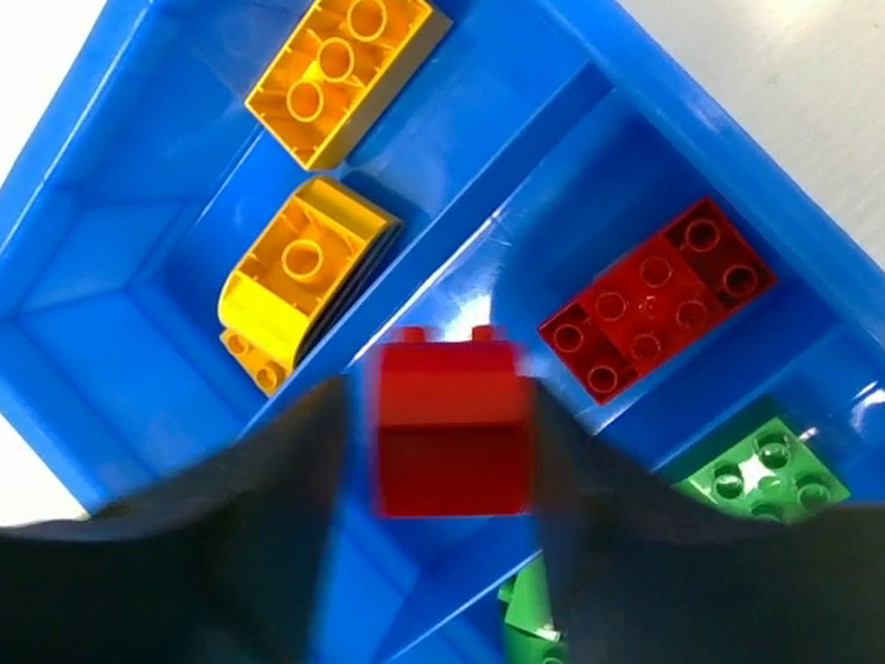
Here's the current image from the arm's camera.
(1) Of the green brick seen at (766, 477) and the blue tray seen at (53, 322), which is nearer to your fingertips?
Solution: The green brick is nearer.
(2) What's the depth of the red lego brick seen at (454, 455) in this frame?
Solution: It's 0.139 m away.
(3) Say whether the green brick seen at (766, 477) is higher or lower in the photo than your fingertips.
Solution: In the photo, the green brick seen at (766, 477) appears lower than the fingertips.
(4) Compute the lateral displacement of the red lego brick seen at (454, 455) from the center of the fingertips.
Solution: I'd say 0.005 m to the right.
